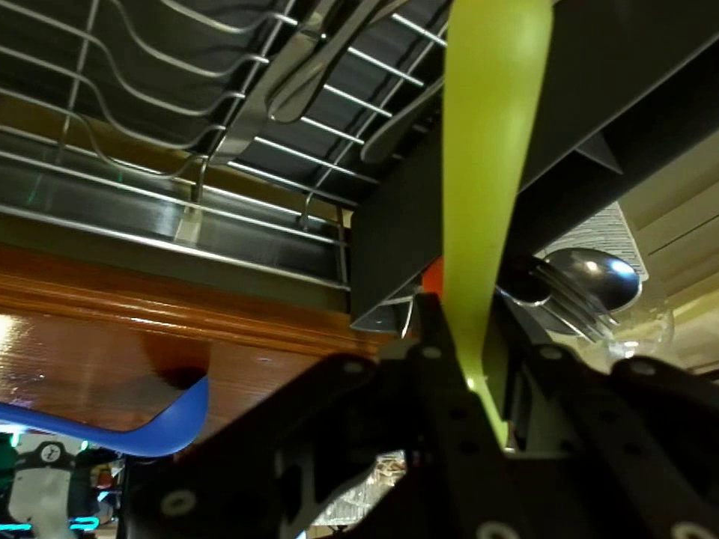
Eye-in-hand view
From the image, the width of the utensil @ (596, 270) is estimated at 2.5 cm.
Physically, the utensil @ (596, 270) is about 4.6 cm in length.
The depth of the utensil @ (596, 270) is 31.2 cm.
